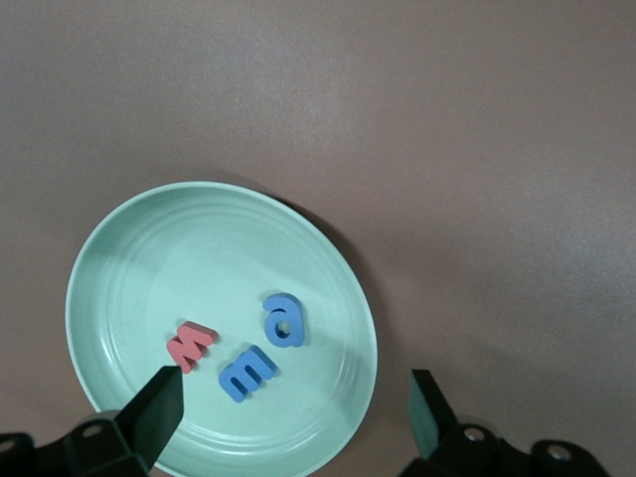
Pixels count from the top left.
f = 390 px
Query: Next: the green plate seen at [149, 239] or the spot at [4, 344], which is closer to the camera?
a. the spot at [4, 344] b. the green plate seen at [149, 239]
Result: b.
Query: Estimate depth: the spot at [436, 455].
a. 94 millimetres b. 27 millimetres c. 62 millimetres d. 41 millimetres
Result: a.
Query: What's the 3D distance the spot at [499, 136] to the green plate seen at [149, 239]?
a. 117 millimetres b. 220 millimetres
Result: b.
